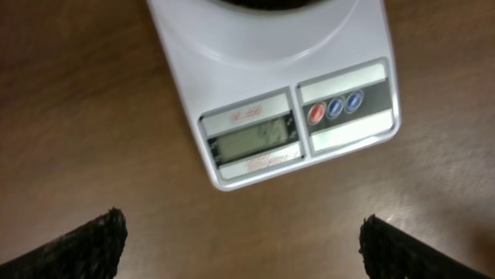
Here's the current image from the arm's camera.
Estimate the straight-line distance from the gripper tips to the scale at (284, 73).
0.118 m.

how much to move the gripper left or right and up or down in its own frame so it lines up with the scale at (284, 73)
Right by 0.026 m / up by 0.037 m.

